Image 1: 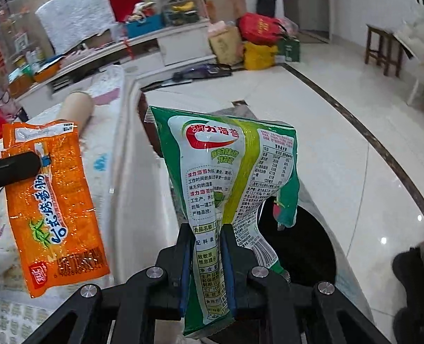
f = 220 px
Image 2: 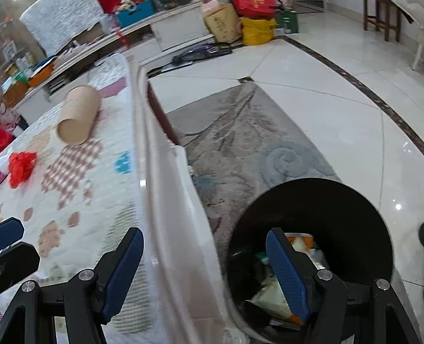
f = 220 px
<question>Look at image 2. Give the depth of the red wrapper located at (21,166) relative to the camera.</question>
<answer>I'd estimate 0.27 m.</answer>
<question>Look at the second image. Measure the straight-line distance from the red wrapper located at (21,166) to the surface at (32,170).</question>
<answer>~0.04 m</answer>
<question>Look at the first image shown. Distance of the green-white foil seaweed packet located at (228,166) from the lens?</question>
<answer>About 0.12 m.</answer>
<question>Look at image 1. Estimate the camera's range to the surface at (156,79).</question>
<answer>Estimated at 1.73 m.</answer>
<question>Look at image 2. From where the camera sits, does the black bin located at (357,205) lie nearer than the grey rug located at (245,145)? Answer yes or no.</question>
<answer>Yes</answer>
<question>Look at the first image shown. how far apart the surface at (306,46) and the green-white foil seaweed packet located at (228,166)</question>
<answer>Estimated: 3.02 m.</answer>
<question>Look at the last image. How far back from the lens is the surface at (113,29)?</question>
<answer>Looks like 1.34 m.</answer>
